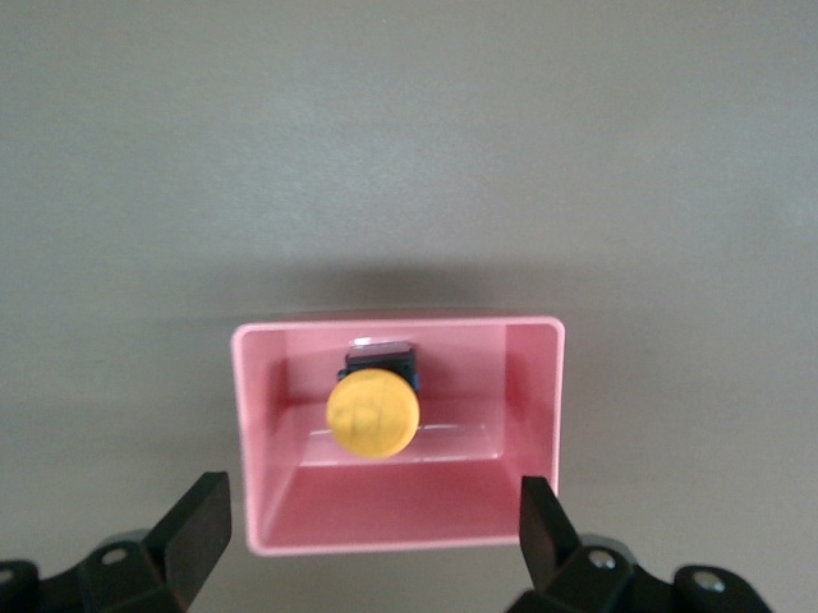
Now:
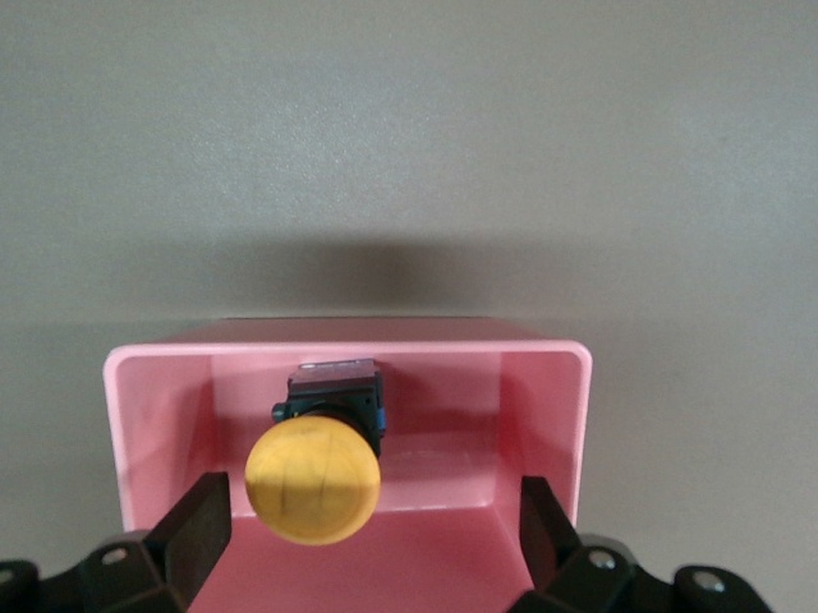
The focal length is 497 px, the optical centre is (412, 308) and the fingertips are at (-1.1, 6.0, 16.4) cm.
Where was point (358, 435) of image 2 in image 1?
[403, 382]
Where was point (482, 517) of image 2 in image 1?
[494, 465]
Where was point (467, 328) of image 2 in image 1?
[475, 312]
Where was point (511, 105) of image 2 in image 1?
[508, 146]
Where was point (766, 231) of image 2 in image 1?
[712, 236]
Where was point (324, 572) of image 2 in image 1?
[373, 501]
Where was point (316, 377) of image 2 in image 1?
[366, 353]
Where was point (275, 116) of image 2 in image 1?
[332, 161]
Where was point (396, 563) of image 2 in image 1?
[429, 495]
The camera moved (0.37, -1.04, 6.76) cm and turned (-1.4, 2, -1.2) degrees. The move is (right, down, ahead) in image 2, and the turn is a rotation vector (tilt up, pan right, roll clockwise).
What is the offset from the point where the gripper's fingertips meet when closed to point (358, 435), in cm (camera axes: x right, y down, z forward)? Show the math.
In image 1: (403, 382)
Lens distortion: small
With the camera's turn undone = (403, 382) rotated by (1.4, -2, 1.2) degrees = (384, 369)
Shift in y = 369 - 435 = -66 px
Pixels from centre = 369 - 308 = 61 px
Depth = (focal length · move down - pixels from centre · move ahead) / shift = (497 · (-1.04) - 61 · 6.76) / (-66) = (-516.88 - 412.36) / (-66) = -929.24 / (-66) = 14.1 cm
Right of the camera = (x - centre x) · depth / focal length = (358 - 412) · 14.1 / 497 = -1.5 cm
Down from the camera = (y - centre y) · depth / focal length = (435 - 308) · 14.1 / 497 = 3.6 cm
From the fingertips = (right, down, depth) - fingertips = (-1.5, 3.6, 14.1) - (-1.1, 6.0, 16.4) = (-0.4, -2.4, -2.3) cm
Is that point where the fingertips would close? no
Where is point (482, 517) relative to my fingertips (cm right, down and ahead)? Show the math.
In image 1: (494, 465)
Lens distortion: small
With the camera's turn undone = (494, 465) rotated by (1.4, -2, 1.2) degrees = (473, 452)
Shift in y = 452 - 517 = -65 px
Pixels from centre = 452 - 308 = 144 px
Depth = (focal length · move down - pixels from centre · move ahead) / shift = (497 · (-1.04) - 144 · 6.76) / (-65) = (-516.88 - 973.44) / (-65) = -1490.32 / (-65) = 22.9 cm
Right of the camera = (x - centre x) · depth / focal length = (482 - 412) · 22.9 / 497 = 3.2 cm
Down from the camera = (y - centre y) · depth / focal length = (517 - 308) · 22.9 / 497 = 9.6 cm
From the fingertips = (right, down, depth) - fingertips = (3.2, 9.6, 22.9) - (-1.1, 6.0, 16.4) = (4.3, 3.6, 6.5) cm
Is that point where the fingertips would close? no
